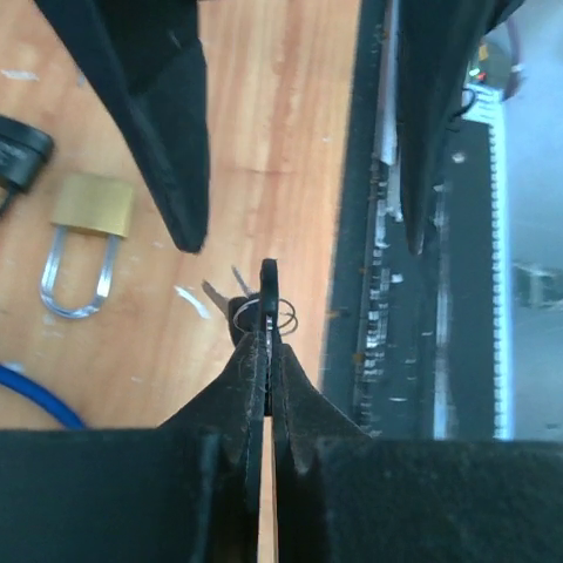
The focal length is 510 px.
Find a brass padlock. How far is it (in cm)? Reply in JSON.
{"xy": [95, 199], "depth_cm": 39.6}
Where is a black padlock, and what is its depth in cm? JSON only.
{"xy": [8, 153], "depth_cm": 38.3}
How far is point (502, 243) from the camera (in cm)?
48.0
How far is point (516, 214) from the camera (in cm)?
49.5
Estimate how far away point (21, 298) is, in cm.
37.6
